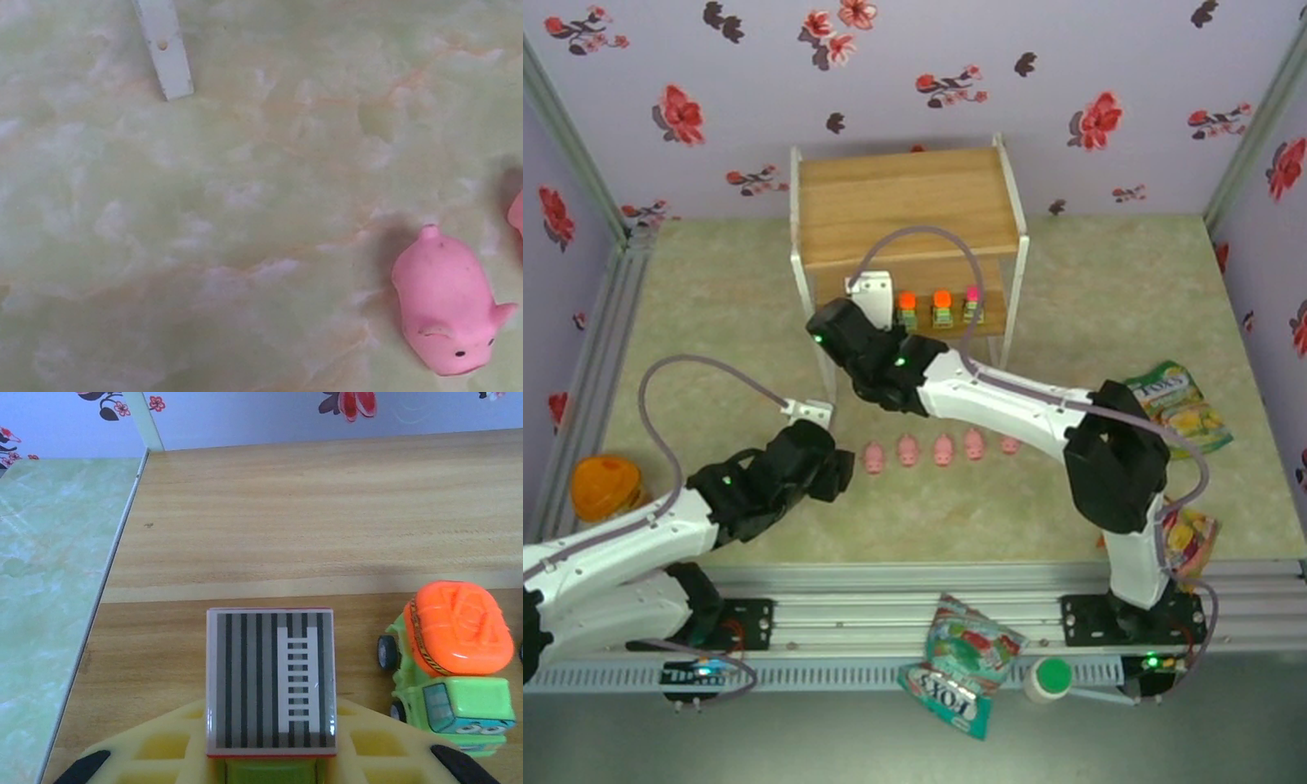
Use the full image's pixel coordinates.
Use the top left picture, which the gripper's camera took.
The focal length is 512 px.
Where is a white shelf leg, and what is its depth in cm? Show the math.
Pixel: (151, 8)
Opposite edges: (136, 13), (173, 1)
Apparent size = sqrt((173 - 136)**2 + (13 - 1)**2) = 39 px
Real size ~ 1.2 cm
Depth = focal length * real size / apparent size = 512 * 1.2 / 39 = 15.8 cm
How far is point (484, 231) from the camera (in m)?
0.196
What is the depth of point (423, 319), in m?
0.163
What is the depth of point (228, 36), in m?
0.217
